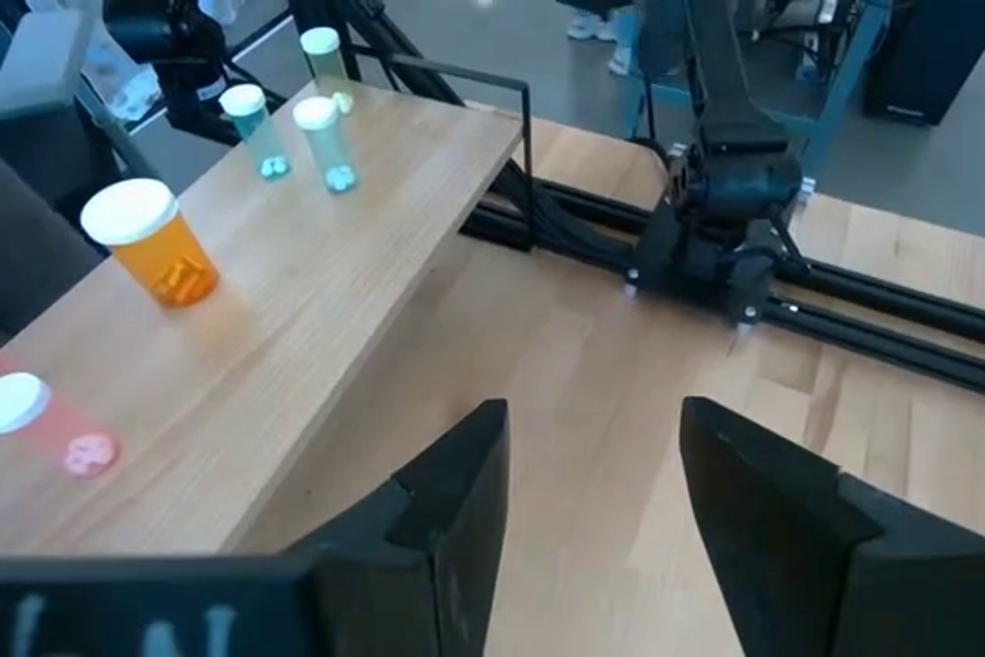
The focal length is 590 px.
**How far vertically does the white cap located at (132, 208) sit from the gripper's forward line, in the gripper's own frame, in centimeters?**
0.3cm up

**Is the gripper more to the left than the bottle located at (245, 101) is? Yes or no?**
no

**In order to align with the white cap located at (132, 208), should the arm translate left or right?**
left

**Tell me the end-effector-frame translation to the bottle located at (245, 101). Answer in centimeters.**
21.1cm left, then 5.7cm up, then 31.8cm forward

